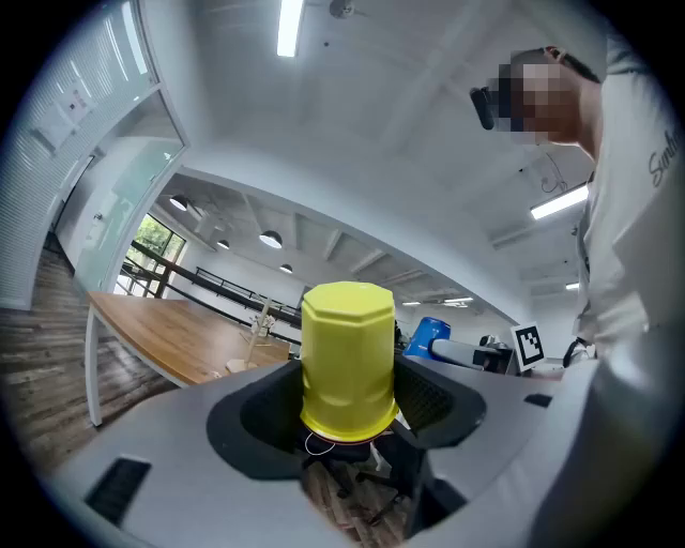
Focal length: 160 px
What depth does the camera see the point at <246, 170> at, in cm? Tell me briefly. From the lens, the point at <246, 170> is about 168.8 centimeters away.
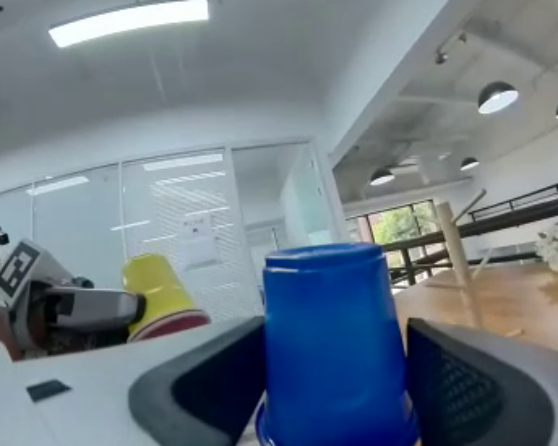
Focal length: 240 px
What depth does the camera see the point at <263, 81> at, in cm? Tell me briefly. From the lens, the point at <263, 81> is about 286.0 centimeters away.
